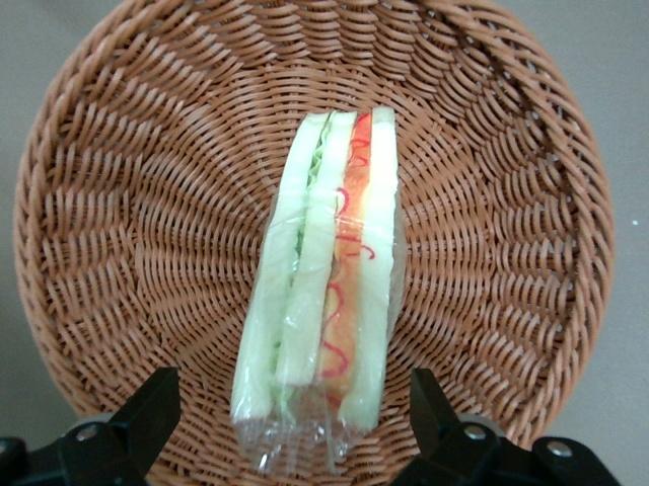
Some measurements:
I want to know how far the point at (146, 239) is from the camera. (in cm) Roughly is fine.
Close to 24 centimetres.
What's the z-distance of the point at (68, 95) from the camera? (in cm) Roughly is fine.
The depth is 19 centimetres.
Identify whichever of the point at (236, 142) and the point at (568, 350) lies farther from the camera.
The point at (236, 142).
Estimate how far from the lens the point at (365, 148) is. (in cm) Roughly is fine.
Looks like 17 centimetres.
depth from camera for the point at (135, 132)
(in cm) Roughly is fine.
Approximately 22 centimetres.
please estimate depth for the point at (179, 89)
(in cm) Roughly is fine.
The point at (179, 89) sits about 21 centimetres away.
